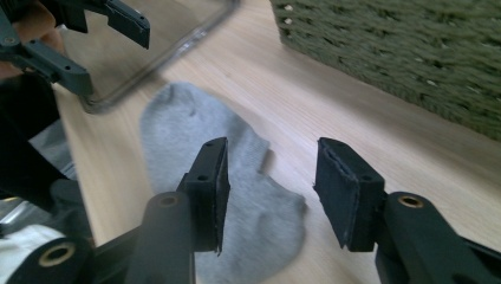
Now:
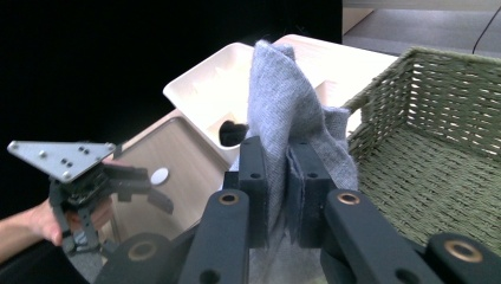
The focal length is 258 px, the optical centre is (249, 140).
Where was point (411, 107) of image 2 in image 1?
out of view
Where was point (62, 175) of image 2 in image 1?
out of view
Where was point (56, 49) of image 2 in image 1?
out of view
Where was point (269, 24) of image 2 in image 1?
out of view
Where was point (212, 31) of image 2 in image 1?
out of view
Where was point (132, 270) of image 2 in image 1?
on the gripper
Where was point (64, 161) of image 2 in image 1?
out of view
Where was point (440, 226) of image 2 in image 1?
out of view
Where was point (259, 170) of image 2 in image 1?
on the gripper
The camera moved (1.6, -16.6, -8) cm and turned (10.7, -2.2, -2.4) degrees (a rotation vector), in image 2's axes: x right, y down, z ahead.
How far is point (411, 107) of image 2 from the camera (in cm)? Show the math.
Match in image 1: out of view, so can't triangulate
Estimated depth: about 33.5 cm
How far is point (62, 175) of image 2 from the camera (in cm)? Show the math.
Match in image 1: out of view, so can't triangulate
Estimated depth: about 26.5 cm
